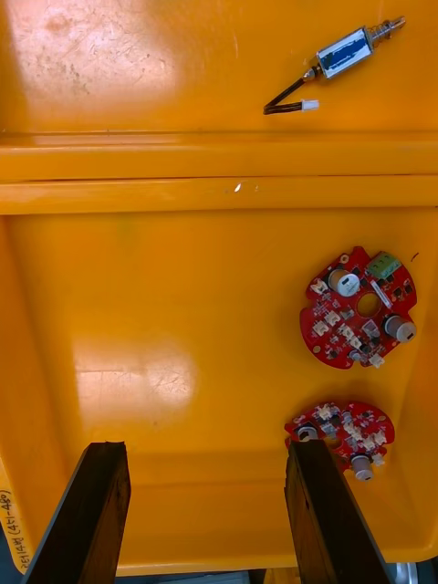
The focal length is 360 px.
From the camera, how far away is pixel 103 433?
0.311 m

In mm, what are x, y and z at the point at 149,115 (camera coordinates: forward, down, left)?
(216, -102, 37)

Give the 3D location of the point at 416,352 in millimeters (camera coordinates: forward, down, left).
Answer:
(286, 56, -166)

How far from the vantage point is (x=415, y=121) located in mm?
222

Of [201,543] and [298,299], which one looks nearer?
[298,299]

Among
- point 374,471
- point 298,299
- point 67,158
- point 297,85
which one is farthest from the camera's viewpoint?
point 374,471

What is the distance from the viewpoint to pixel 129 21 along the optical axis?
198 mm

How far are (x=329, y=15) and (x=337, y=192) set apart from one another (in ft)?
0.363

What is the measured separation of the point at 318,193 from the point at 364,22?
0.376 ft

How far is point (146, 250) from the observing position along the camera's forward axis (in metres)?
0.247

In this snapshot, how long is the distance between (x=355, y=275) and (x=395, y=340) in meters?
0.074

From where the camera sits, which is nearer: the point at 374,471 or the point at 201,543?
the point at 201,543

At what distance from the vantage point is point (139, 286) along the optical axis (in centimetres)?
25.8

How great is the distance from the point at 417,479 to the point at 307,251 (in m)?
0.217

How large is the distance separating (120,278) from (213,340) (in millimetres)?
84

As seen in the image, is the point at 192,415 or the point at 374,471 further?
the point at 374,471

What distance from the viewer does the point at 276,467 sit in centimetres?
33.1

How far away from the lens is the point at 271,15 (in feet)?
0.652

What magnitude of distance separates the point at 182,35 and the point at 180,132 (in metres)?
0.052

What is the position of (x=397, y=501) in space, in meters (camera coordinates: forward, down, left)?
(0.314, 0.194, -0.166)

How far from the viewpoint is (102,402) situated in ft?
0.976

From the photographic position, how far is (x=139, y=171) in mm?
167

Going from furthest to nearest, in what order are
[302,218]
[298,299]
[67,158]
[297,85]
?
1. [298,299]
2. [302,218]
3. [297,85]
4. [67,158]
